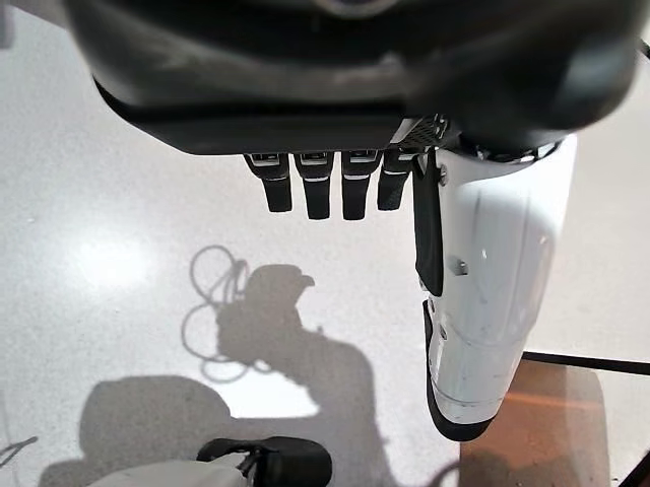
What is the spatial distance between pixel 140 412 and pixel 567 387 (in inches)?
26.47

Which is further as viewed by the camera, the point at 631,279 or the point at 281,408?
the point at 631,279

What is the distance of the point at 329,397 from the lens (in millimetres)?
504

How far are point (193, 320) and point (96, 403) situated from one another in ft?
0.518

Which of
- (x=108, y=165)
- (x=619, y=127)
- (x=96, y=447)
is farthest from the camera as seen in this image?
(x=619, y=127)

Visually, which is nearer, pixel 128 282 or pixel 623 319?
pixel 128 282

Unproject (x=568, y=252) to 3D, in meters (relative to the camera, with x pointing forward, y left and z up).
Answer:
(0.685, -0.484, -0.026)

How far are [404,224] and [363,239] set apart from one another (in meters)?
0.091

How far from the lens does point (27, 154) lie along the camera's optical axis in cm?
54.7

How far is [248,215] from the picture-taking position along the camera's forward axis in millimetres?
578

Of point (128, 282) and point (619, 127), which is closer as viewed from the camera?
point (128, 282)

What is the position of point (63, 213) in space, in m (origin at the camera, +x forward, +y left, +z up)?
(0.524, 0.434, 0.042)

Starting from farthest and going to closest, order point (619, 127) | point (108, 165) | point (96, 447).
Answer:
point (619, 127)
point (108, 165)
point (96, 447)

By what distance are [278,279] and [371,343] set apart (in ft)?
0.610

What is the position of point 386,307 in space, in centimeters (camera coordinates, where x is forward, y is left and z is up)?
(56.8, -8.9, -11.8)

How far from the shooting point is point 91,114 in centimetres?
59.2

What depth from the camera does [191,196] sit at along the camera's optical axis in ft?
1.876

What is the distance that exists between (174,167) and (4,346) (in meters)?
0.351

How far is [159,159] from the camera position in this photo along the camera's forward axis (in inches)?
23.00

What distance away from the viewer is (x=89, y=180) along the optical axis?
21.64 inches

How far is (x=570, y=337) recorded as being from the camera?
0.617 m

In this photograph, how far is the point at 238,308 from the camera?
1.715ft

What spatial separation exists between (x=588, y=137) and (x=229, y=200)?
34.37 inches
